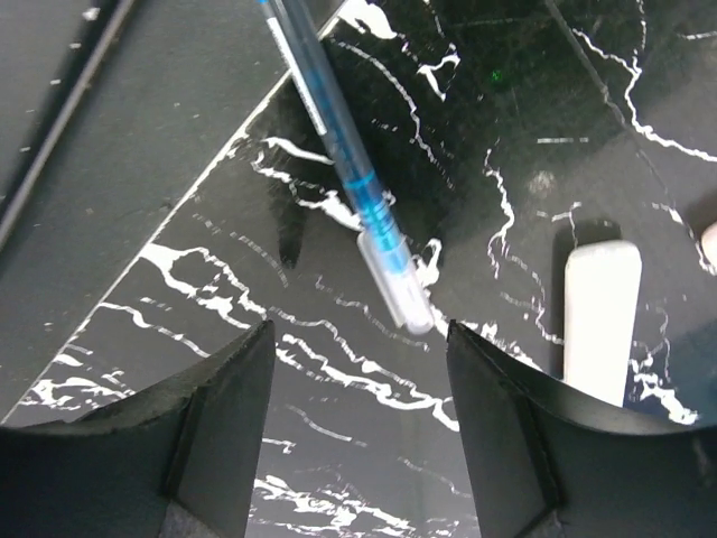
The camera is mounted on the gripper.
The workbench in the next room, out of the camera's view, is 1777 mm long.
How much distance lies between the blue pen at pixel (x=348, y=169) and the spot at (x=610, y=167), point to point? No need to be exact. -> About 79 mm.
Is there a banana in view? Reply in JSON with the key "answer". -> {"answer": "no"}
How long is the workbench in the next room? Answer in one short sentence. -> The workbench is 1777 mm long.
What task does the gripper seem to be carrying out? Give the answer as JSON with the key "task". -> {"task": "picking up a pen"}
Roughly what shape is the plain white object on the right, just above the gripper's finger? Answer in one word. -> Rectangular
